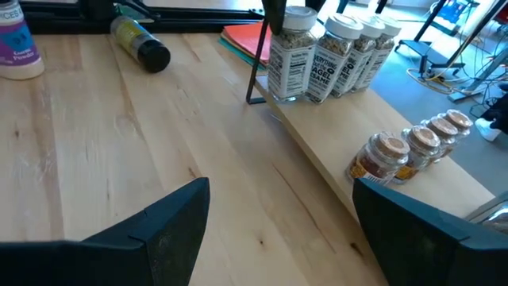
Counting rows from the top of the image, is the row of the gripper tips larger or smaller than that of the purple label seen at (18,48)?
larger
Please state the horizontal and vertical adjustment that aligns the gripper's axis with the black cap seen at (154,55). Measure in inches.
left by 6.5 inches; up by 1.8 inches
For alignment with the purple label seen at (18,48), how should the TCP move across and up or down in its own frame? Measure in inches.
left by 11.7 inches; up by 2.2 inches
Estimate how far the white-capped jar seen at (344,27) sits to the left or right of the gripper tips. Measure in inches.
right by 3.5 inches
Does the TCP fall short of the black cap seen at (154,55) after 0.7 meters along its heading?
no
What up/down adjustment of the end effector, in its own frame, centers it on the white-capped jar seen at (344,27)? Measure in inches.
up by 3.1 inches
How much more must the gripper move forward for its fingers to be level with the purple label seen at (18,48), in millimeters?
226 millimeters
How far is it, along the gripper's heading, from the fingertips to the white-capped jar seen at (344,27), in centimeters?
22.5 centimeters
